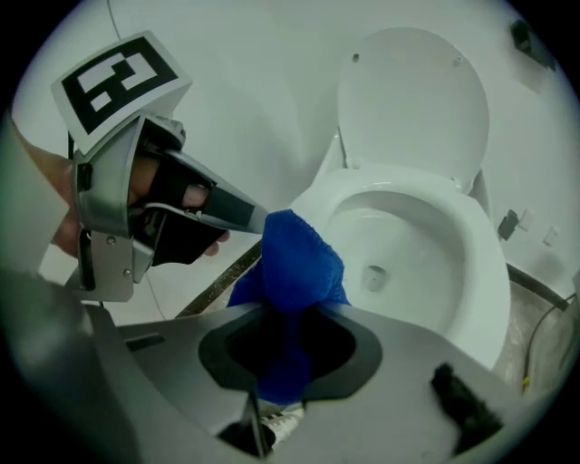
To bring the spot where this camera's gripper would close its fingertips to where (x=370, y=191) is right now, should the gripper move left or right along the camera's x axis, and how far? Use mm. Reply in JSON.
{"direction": "right", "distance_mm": 175}

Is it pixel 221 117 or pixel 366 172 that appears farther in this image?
pixel 221 117

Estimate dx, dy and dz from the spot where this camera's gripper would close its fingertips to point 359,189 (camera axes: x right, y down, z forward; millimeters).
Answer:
(147, -137, 153)

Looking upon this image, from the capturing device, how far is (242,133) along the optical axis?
20.08 inches

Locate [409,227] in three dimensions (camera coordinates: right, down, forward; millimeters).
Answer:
(287, -9, 273)

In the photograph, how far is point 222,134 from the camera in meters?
0.459

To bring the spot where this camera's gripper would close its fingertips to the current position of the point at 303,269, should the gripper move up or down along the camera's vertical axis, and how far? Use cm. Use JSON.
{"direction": "up", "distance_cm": 2.6}

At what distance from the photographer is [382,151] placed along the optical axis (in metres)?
0.276

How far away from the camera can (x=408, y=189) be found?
8.74 inches

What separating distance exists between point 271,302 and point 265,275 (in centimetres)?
1.9

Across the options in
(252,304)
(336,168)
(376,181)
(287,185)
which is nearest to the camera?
(252,304)

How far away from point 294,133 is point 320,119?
0.548 ft

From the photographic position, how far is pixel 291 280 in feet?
0.294

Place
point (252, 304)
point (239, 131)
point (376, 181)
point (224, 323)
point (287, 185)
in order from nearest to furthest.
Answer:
point (224, 323) → point (252, 304) → point (376, 181) → point (239, 131) → point (287, 185)

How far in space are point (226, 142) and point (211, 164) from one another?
0.362ft

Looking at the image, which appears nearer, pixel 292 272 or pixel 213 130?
pixel 292 272

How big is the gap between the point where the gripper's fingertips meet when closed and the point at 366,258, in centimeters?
35.4

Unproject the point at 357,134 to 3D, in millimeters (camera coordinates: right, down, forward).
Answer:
(172, -249, 292)

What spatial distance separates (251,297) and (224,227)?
59mm

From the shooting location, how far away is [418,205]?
0.731 feet

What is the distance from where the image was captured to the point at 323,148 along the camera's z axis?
68.3 centimetres

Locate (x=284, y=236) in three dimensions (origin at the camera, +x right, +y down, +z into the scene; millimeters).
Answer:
(-5, 5, 98)

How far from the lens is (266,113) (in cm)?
53.7

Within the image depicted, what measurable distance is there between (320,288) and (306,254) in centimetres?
2.5

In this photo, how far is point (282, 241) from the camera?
98 mm
